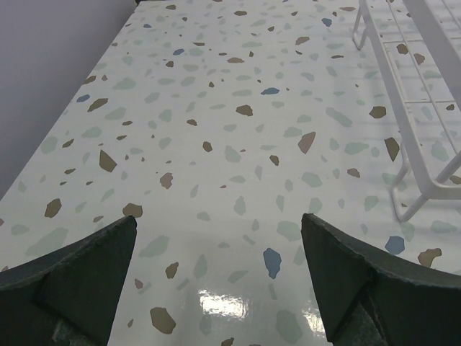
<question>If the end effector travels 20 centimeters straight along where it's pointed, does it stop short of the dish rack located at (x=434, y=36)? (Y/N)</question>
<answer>N</answer>
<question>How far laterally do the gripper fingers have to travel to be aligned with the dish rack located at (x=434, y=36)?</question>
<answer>0.125 meters right</answer>
